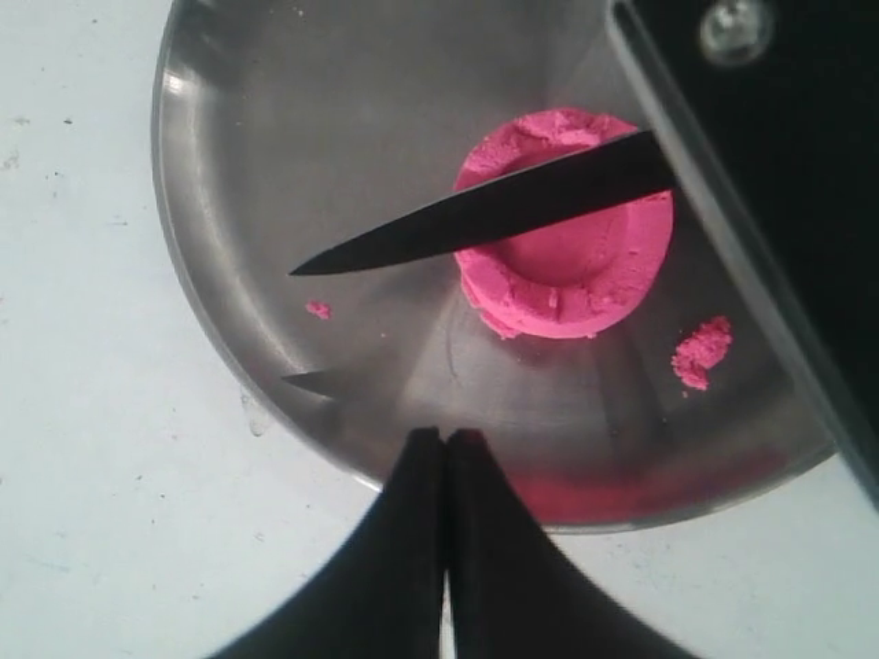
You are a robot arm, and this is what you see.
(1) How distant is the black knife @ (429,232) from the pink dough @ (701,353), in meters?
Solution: approx 0.094m
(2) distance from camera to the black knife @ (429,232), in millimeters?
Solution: The camera is 165mm from the black knife @ (429,232).
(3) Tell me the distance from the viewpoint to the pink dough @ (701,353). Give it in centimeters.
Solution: Roughly 20.1cm from the viewpoint.
